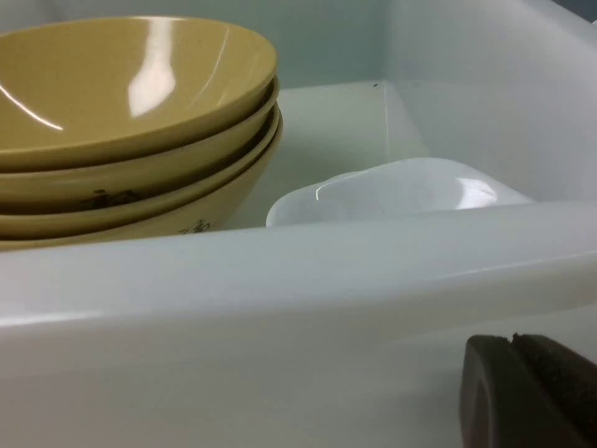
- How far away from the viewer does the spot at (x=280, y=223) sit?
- 0.263 meters
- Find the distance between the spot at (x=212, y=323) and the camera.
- 0.127 meters
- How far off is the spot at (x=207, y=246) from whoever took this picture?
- 0.141 meters
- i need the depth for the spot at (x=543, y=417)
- 0.088 meters
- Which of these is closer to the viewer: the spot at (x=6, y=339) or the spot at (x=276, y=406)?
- The spot at (x=6, y=339)
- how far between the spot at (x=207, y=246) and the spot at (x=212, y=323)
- 0.022 meters
